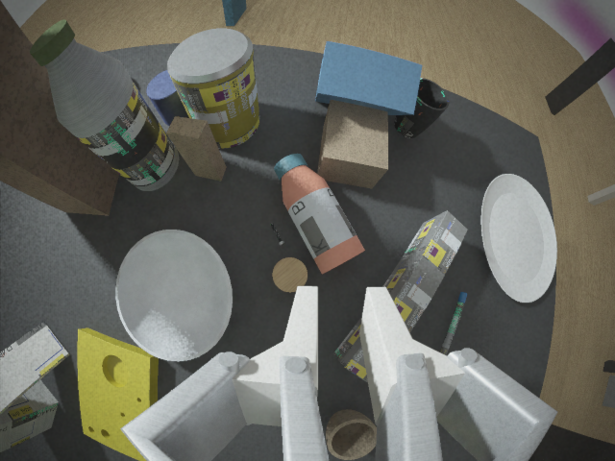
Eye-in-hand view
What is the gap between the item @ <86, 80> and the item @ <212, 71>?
2.9 cm
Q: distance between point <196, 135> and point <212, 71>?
5.1 cm
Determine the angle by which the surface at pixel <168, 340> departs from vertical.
49°
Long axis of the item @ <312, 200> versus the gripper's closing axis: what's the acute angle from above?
60°
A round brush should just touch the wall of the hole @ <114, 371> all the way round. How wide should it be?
3.5 cm
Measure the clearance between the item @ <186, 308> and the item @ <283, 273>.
3.6 cm
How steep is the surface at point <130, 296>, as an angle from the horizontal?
52°
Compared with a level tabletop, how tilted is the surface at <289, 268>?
0°
